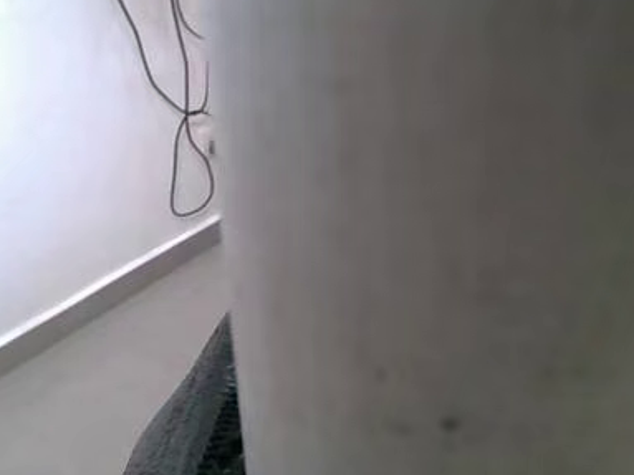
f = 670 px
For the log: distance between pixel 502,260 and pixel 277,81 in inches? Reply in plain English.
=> About 0.8 inches, straight-line.
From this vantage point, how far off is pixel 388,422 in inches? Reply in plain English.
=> Looks like 2.2 inches.
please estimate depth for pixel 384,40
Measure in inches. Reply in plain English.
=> It's roughly 1.8 inches from the lens.
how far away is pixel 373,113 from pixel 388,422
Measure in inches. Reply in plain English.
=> The distance is about 1.0 inches.
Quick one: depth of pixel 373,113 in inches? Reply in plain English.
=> Looks like 1.9 inches.
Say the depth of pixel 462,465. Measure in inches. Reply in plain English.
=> Somewhere near 2.2 inches.
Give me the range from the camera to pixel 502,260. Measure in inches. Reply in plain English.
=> It's 1.9 inches away.
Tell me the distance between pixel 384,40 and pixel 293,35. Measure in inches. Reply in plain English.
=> About 0.3 inches.
